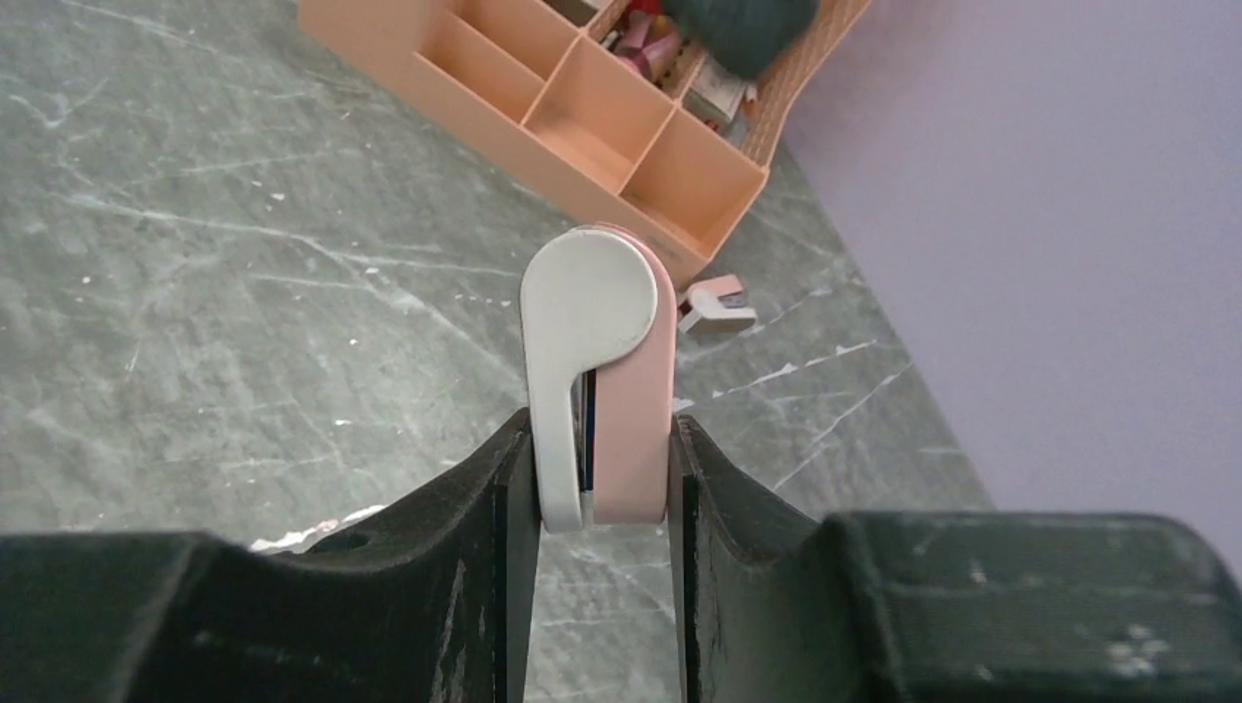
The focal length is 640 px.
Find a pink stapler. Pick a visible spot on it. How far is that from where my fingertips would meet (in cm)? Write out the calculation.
Where the fingertips would meet: at (607, 428), depth ≈ 14.9 cm
Pink stapler: at (596, 286), depth ≈ 12.2 cm
Forward = object depth − fingertip depth = 12.2 − 14.9 = -2.7 cm
Right of the fingertips ≈ -0.1 cm
Down from the fingertips ≈ -3.1 cm
Straight-line distance = √(forward² + right² + down²) = √((-2.7)² + (-0.1)² + (-3.1)²) = 4.1 cm
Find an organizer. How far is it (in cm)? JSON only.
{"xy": [506, 72], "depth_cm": 43.1}
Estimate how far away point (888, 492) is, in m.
0.51
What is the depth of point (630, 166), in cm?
48.8
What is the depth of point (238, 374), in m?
0.32
